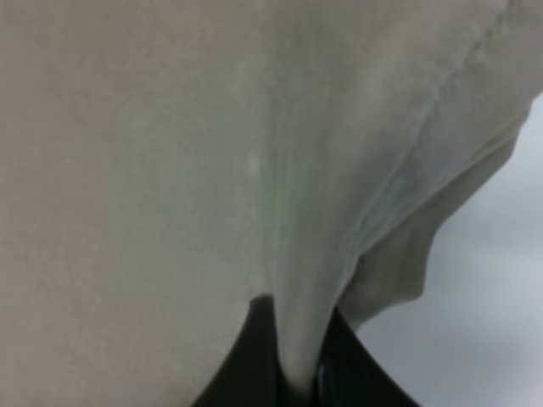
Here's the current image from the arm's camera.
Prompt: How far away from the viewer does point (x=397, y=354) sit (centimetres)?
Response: 26.7 cm.

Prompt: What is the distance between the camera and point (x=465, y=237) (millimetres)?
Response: 263 mm.

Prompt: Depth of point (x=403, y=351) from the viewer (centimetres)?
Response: 26.8 cm.

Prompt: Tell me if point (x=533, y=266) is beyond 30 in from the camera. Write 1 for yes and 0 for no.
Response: 0

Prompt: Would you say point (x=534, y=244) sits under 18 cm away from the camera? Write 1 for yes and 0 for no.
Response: 0

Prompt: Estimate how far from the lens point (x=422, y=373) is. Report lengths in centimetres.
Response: 27.5 cm.

